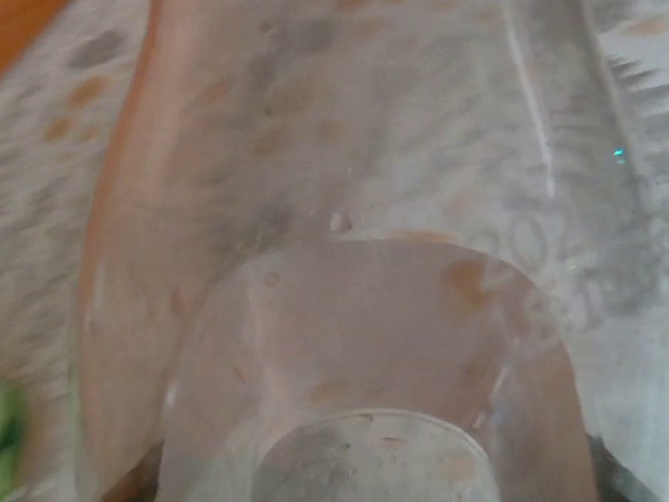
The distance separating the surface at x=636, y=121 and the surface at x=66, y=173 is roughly 14.3 in.
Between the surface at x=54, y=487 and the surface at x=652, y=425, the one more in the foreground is the surface at x=652, y=425.
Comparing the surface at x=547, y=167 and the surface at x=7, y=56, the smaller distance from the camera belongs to the surface at x=547, y=167.
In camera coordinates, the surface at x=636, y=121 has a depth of 10.4 in.
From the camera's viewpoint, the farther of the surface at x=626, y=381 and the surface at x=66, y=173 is the surface at x=66, y=173.
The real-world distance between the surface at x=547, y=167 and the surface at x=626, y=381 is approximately 4.6 in.
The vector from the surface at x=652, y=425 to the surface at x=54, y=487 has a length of 10.1 in.
